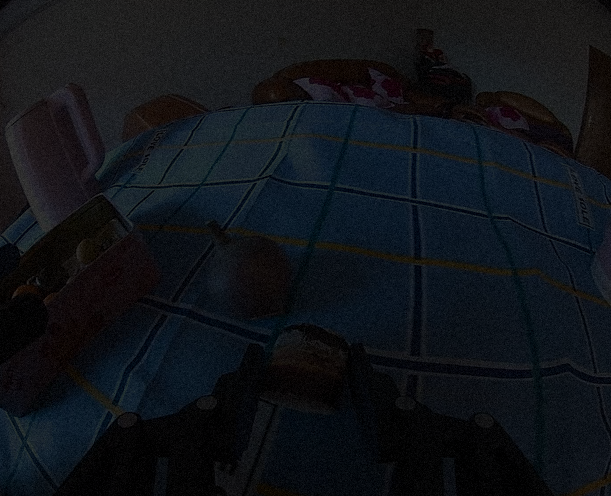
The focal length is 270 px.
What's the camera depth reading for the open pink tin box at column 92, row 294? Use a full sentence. From where the picture was taken, the open pink tin box at column 92, row 294 is about 140 millimeters away.
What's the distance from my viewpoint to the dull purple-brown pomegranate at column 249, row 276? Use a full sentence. The estimated depth of the dull purple-brown pomegranate at column 249, row 276 from the camera is 132 millimeters.
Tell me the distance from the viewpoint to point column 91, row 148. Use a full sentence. Point column 91, row 148 appears at a camera distance of 290 millimeters.
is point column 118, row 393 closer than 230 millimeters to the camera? yes
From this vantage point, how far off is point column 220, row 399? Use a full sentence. The camera's distance to point column 220, row 399 comes out to 71 millimeters.
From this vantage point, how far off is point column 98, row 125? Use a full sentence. The range from the camera to point column 98, row 125 is 1500 millimeters.
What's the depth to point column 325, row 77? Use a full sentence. The distance from the camera to point column 325, row 77 is 2255 millimeters.
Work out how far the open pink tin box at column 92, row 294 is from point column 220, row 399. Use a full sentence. The distance from the open pink tin box at column 92, row 294 to point column 220, row 399 is 138 millimeters.
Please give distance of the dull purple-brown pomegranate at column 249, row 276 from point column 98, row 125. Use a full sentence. The actual distance between the dull purple-brown pomegranate at column 249, row 276 and point column 98, row 125 is close to 2320 millimeters.
